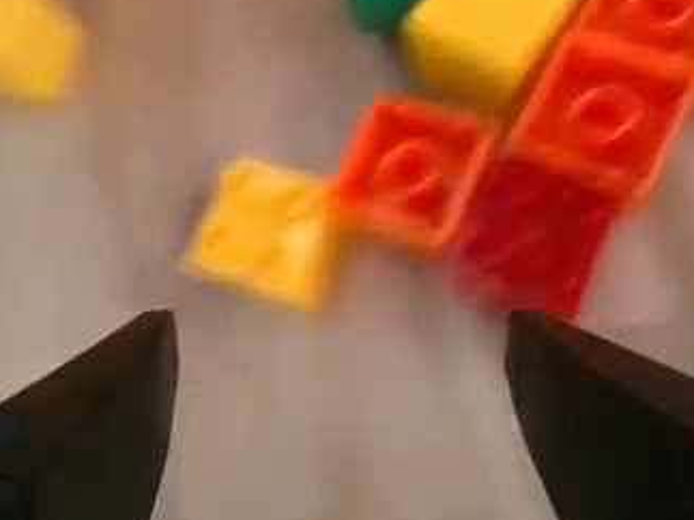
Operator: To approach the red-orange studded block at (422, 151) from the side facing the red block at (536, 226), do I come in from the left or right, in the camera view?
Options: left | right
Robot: right
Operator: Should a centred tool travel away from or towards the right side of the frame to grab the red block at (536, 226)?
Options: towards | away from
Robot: towards
